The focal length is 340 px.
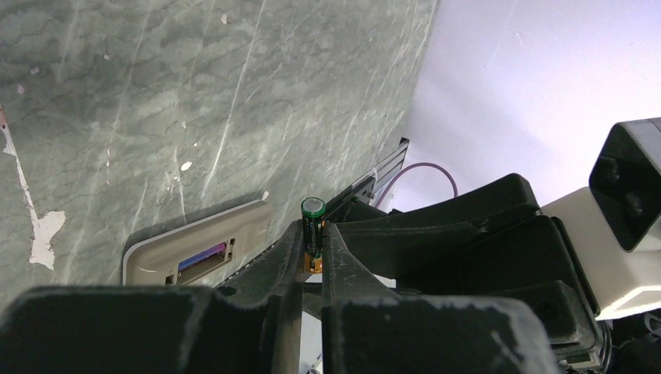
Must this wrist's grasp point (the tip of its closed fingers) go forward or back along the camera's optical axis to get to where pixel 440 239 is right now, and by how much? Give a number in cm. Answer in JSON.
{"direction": "forward", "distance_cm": 2.4}

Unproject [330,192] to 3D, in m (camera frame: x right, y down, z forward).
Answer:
(0.002, 0.005, 0.466)

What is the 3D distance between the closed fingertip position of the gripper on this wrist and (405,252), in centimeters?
6.0

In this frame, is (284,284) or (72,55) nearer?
(284,284)

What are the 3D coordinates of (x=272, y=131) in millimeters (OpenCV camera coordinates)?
(-49, -50, 290)

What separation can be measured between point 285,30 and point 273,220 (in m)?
0.18

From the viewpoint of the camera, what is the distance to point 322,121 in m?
0.36

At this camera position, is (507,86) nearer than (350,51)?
No

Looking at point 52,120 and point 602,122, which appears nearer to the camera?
point 52,120

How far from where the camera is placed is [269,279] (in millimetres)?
84

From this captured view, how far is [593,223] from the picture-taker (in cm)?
15.1

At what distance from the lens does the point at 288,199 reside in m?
0.36

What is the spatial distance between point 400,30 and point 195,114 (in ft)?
1.13

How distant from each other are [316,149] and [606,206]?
27.1cm

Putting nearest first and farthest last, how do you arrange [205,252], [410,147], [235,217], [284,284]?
[284,284] < [205,252] < [235,217] < [410,147]

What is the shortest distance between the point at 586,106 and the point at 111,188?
2.199 feet

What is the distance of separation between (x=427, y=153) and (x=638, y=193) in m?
0.61

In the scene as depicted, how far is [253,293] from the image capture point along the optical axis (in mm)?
73

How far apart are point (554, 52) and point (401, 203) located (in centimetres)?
41.5

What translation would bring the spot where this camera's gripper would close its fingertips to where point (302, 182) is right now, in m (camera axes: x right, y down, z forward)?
(-0.024, -0.025, 0.228)

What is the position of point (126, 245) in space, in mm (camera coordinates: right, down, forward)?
(-125, 35, 205)

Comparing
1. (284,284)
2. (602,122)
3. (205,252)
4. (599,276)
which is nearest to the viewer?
(284,284)

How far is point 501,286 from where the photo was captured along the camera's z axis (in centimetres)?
15.5

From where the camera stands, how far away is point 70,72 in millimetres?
144

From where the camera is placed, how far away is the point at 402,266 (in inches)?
7.56

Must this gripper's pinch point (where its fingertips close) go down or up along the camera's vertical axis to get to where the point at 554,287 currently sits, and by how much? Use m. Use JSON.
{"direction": "down", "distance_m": 0.021}

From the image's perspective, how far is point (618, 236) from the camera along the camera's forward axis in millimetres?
141
